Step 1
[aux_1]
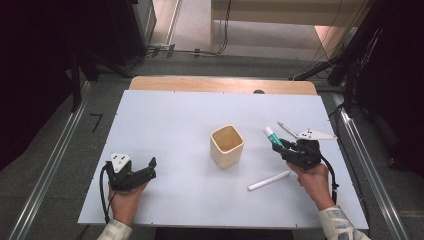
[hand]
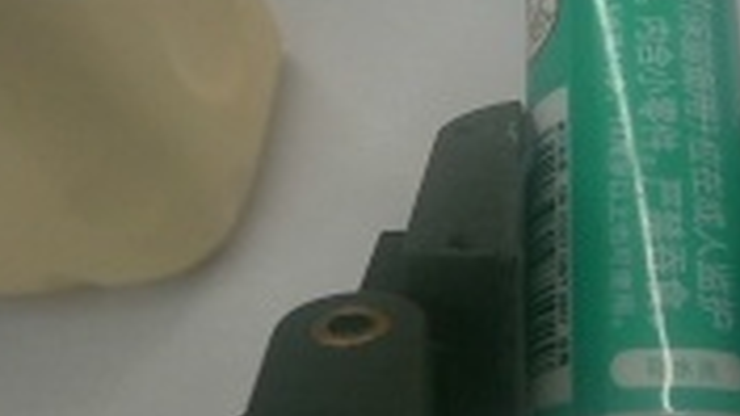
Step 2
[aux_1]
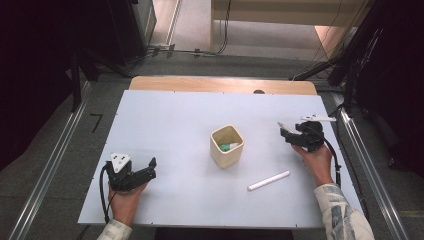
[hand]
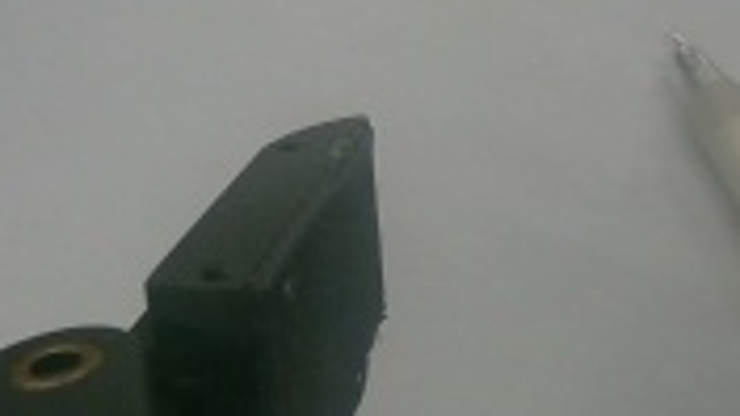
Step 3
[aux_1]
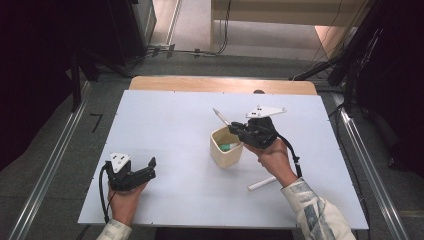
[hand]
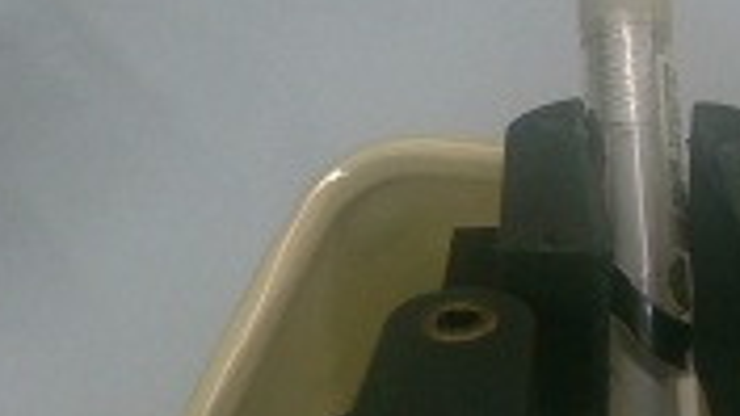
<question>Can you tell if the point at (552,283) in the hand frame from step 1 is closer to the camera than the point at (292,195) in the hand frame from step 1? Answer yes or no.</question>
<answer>Yes.</answer>
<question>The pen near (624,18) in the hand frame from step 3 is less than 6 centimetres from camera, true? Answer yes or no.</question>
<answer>No.</answer>
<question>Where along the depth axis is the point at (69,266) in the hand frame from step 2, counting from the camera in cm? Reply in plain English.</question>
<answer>The point at (69,266) in the hand frame from step 2 lies at roughly 17.7 centimetres from the camera.</answer>
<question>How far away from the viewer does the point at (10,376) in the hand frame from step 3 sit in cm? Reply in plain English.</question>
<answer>The camera's distance to the point at (10,376) in the hand frame from step 3 comes out to 28.2 centimetres.</answer>
